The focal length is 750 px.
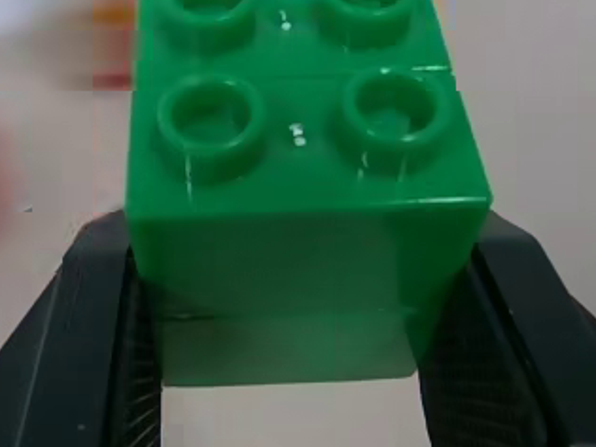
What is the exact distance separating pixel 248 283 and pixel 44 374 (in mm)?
22

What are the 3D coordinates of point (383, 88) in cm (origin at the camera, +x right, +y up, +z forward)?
(0.8, 1.4, 7.5)

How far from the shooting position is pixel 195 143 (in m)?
0.068

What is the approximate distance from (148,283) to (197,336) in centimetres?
1.1

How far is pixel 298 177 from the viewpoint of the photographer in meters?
0.071

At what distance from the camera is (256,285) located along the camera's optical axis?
0.250ft

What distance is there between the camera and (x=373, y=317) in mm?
83

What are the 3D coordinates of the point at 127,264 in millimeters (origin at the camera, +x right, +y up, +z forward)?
(-17, -4, 74)

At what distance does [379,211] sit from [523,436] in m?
0.022

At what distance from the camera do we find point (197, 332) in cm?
8.2

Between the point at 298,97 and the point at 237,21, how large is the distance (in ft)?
0.035

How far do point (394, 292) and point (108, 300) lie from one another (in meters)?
0.030

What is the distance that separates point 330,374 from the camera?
0.092 m

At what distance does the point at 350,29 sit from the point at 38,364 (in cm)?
4.6

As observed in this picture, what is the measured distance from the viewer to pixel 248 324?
82 mm

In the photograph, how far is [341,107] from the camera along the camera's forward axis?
7.2 centimetres

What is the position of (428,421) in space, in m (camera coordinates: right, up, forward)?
(0.015, -0.023, 0.090)

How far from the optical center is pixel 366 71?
74mm
